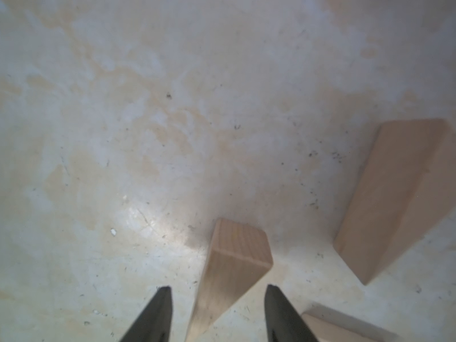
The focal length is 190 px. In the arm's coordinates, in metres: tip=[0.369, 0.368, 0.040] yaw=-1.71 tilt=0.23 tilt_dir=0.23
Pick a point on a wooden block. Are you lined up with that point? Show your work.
Wooden block: at (378, 228)
Spot straight below the gripper: (224, 257)
Error right in the image ≈ 0.067 m
Error up in the image ≈ 0.032 m
Image right, in the arm's axes = (cos(yaw), sin(yaw)) = (cos(-1.71), sin(-1.71)) = (-0.139, -0.990)
Image up, in the arm's axes = (-sin(yaw), cos(yaw)) = (0.990, -0.139)
Move = error right × image right + error up × image up = 0.067 × (-0.139, -0.990) + 0.032 × (0.990, -0.139) = (0.022, -0.071) m
Goal = tip + move = (0.369, 0.368) + (0.022, -0.071) = (0.391, 0.297) m
Length of the move = √(0.022² + (-0.071)²) = 0.074 m
Lined up (within 0.02 m)? 0.074 ≥ 0.02, so no
